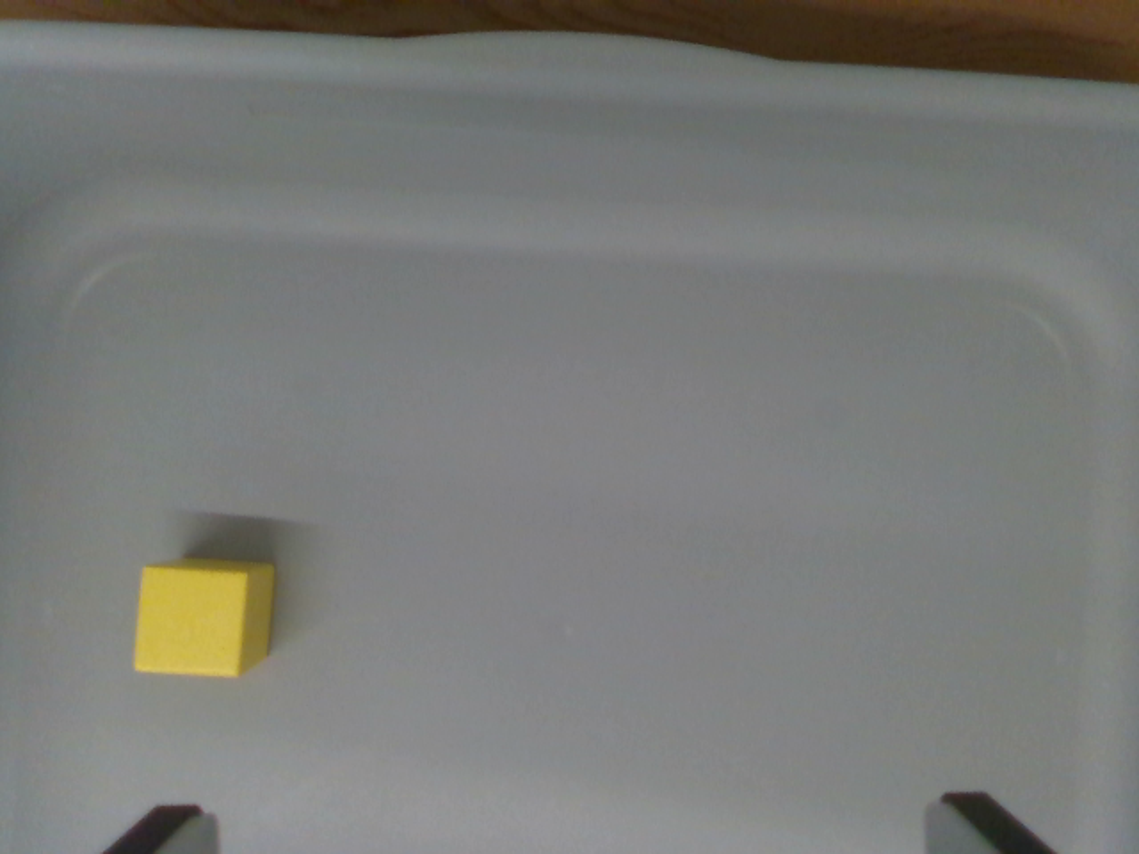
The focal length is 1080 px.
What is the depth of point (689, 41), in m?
0.51
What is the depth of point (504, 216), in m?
0.50
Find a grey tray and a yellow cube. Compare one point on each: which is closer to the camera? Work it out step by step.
Grey tray: pixel (712, 447), depth ≈ 50.6 cm
Yellow cube: pixel (203, 618), depth ≈ 45.5 cm
Depths: 45.5 < 50.6
Closer to the camera: yellow cube
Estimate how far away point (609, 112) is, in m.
0.50
